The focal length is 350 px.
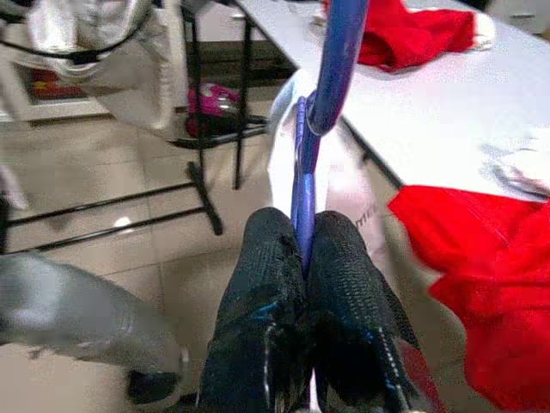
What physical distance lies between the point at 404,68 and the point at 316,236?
675mm

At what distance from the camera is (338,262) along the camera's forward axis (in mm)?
70

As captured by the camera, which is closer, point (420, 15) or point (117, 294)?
point (117, 294)

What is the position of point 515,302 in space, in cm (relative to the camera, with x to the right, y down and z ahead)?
(20.4, 8.3, 29.3)

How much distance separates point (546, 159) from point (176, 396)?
67.1 centimetres

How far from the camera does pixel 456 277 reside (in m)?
0.32

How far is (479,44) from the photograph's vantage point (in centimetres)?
76.9

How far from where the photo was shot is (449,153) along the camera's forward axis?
1.490 feet

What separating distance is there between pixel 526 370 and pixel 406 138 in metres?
0.29

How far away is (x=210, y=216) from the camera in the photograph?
48.48 inches

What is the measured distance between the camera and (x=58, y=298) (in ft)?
1.29

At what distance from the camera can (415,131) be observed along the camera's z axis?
48.7 cm

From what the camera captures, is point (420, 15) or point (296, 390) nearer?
point (296, 390)

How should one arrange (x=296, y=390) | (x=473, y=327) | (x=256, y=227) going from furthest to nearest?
(x=473, y=327)
(x=256, y=227)
(x=296, y=390)

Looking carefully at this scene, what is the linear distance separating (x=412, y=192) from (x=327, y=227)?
340 millimetres

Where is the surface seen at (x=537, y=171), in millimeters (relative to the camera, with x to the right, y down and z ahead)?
(301, -36, 396)

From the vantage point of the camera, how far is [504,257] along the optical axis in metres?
0.31

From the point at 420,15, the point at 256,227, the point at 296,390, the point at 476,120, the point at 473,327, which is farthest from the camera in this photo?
the point at 420,15

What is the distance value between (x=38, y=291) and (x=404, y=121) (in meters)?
0.51

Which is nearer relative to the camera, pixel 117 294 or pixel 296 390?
pixel 296 390

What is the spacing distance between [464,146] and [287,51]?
34.9cm

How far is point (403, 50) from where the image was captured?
0.60m

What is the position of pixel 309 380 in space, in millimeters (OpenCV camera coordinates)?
(7, 34, 66)
